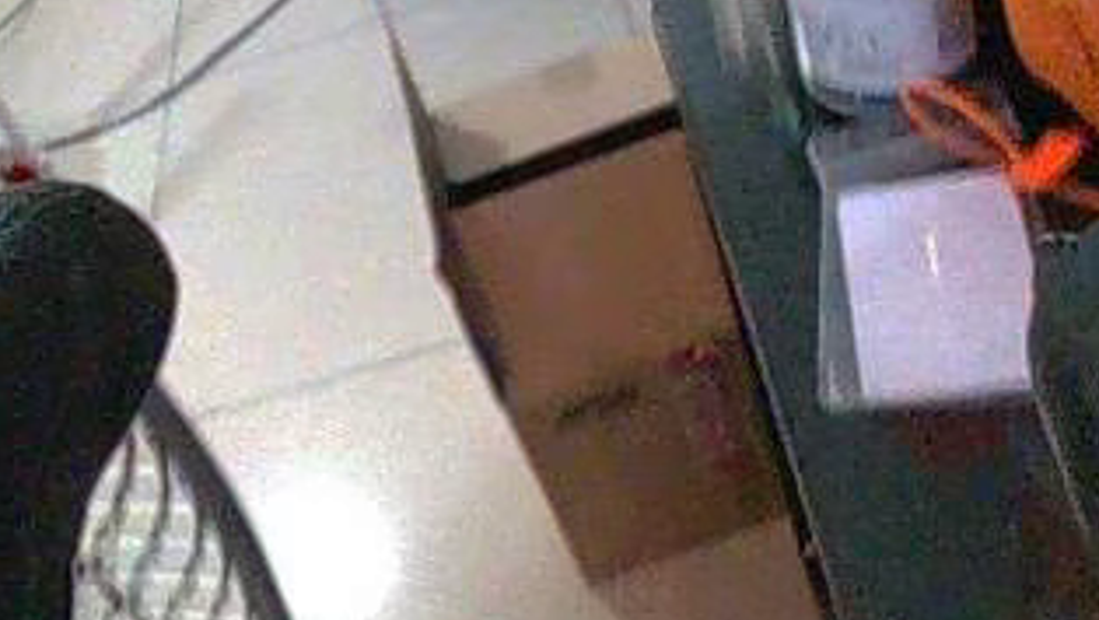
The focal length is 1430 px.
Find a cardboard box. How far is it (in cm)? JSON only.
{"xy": [582, 271], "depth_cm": 90.9}
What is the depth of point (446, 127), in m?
1.048
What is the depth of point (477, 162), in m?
1.009
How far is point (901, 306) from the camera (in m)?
0.414
